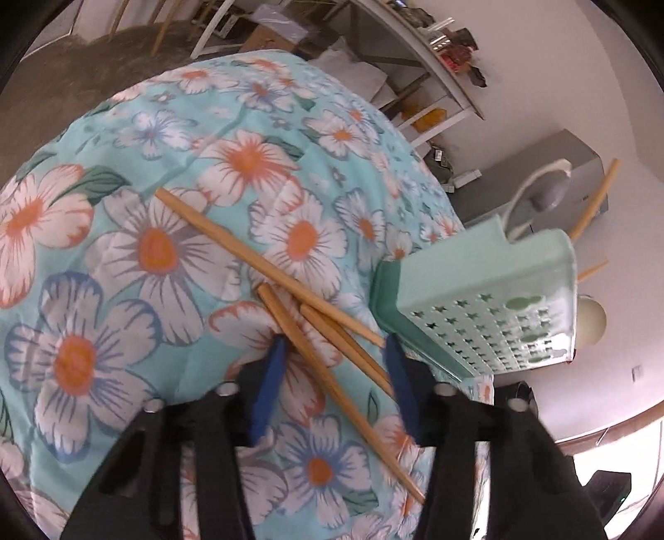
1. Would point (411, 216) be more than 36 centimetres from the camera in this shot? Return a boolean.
false
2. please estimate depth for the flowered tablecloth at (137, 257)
~6.9 centimetres
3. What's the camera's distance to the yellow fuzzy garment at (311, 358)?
can't see any yellow fuzzy garment
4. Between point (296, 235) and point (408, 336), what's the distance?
~11.3 centimetres
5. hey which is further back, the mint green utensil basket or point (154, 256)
the mint green utensil basket
